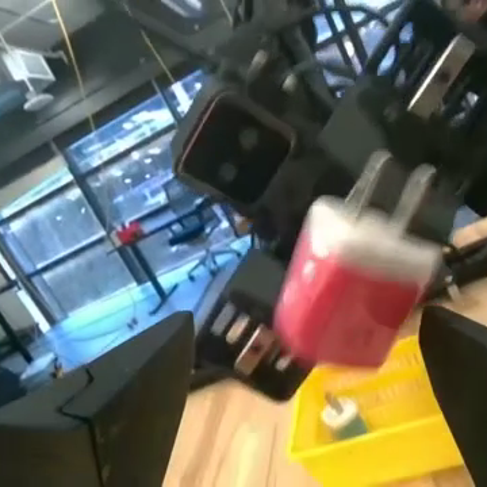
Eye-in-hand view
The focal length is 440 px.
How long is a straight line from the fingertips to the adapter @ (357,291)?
0.7 in
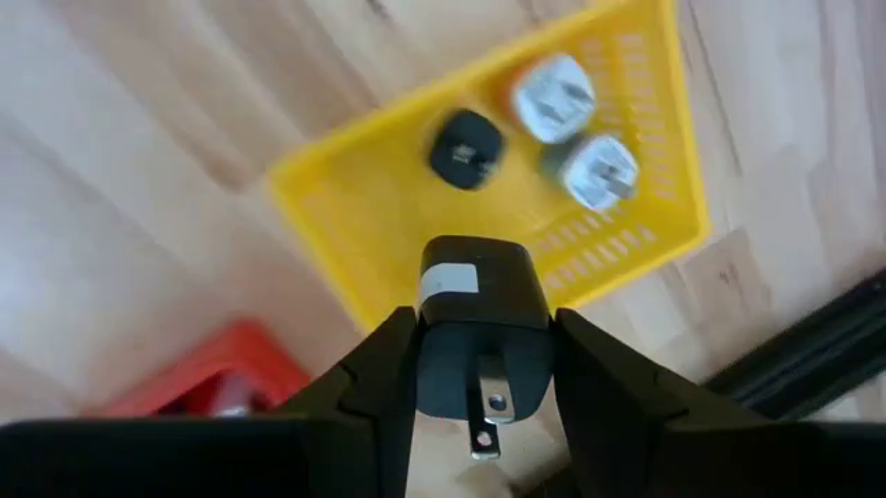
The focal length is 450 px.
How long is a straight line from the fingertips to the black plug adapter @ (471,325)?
0.7 in
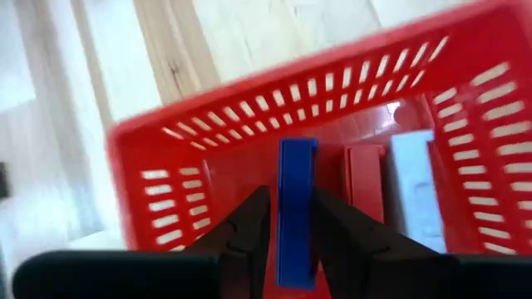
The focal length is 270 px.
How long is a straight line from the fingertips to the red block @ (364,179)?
1.2 in
